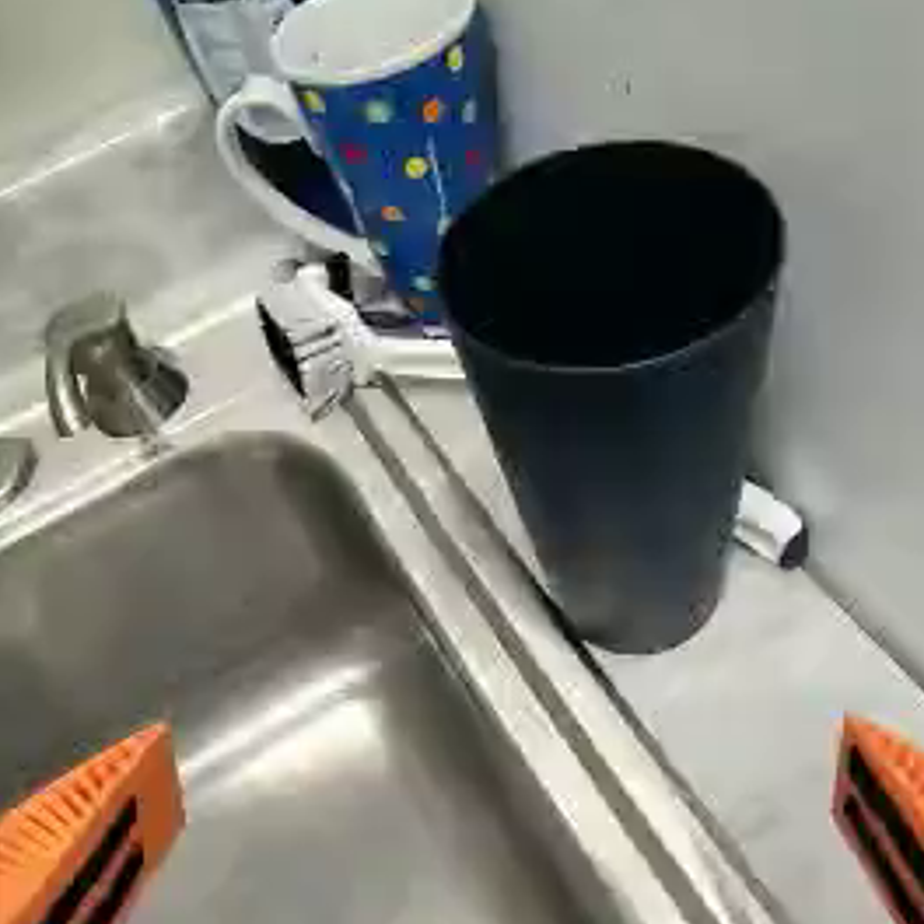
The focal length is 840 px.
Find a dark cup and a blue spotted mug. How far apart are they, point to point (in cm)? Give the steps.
Dark cup: at (610, 278), depth ≈ 25.6 cm
Blue spotted mug: at (383, 68), depth ≈ 32.4 cm
Difference across the image ≈ 13.1 cm
Depth difference = 32.4 - 25.6 = 6.8 cm
Total distance = √(difference across the image² + depth difference²) = √(13.1² + 6.8²) = 14.8 cm
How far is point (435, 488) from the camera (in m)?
0.392
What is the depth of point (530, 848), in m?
0.464
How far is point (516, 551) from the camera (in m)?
0.366
